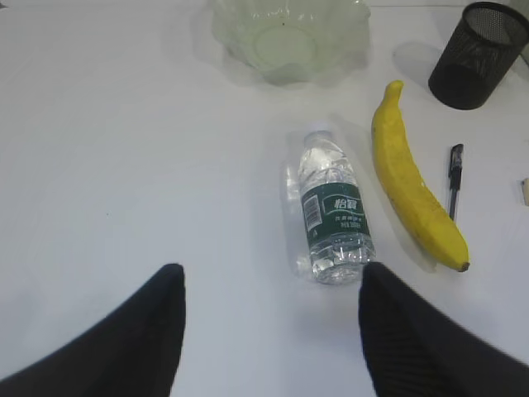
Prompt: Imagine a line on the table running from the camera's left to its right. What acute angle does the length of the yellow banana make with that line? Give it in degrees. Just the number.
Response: 75

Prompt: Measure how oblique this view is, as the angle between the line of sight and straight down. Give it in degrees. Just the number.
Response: 31

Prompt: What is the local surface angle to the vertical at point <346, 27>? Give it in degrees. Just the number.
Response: 47

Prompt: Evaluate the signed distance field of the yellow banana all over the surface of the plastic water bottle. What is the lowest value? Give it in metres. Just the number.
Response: 0.046

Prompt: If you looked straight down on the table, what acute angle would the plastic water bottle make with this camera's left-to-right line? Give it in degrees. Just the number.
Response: 84

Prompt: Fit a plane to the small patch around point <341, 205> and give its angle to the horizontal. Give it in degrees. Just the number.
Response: 0

